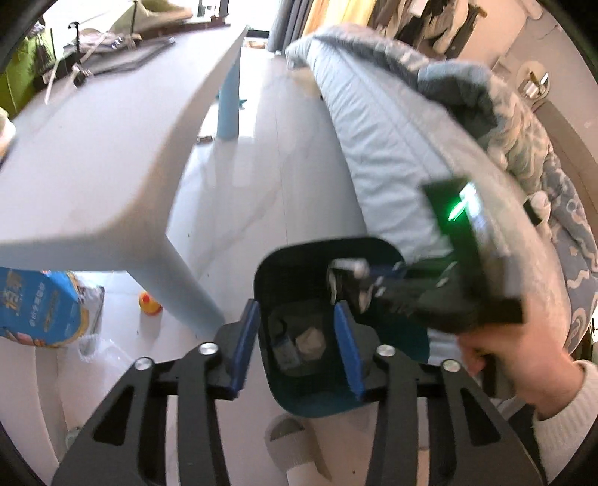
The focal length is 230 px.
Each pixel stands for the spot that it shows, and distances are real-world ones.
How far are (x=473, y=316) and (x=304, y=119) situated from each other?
39.97 inches

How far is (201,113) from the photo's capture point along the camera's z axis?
0.545 feet

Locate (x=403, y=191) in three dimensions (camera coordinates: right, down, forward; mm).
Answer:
(181, -95, 351)

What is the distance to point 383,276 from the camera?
0.700 feet

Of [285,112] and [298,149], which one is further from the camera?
[285,112]

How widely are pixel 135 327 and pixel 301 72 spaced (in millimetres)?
1488

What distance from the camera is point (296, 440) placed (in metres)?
0.386

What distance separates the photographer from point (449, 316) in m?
0.112

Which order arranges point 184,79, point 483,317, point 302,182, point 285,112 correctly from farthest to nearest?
point 285,112
point 302,182
point 184,79
point 483,317

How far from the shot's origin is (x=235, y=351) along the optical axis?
7.9cm

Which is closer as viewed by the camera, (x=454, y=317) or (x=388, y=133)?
(x=454, y=317)

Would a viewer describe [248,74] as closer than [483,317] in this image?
No

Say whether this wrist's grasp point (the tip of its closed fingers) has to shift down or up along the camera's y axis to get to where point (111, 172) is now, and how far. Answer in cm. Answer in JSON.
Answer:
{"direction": "up", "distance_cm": 7.9}

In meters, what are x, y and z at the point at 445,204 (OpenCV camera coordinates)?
(0.089, -0.026, 0.115)

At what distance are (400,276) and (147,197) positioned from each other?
0.220 meters

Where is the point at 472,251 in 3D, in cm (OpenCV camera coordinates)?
(10.5, 0.2, 10.8)

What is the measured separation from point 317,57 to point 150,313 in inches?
43.02

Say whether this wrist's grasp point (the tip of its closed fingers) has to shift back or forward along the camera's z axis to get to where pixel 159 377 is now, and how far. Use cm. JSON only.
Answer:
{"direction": "back", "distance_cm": 6.7}

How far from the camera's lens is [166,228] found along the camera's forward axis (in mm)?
133

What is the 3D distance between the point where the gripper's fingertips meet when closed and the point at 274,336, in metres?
0.375

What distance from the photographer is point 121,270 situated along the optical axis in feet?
0.373

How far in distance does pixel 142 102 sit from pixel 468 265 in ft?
0.874

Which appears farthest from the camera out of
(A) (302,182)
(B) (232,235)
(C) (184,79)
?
(A) (302,182)

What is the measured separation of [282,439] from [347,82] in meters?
0.940

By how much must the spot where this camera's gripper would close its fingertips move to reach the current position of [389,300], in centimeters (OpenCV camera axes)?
(7.2, 0.5, 3.3)

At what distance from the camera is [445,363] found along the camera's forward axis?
2.56 inches

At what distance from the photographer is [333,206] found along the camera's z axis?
2.328ft
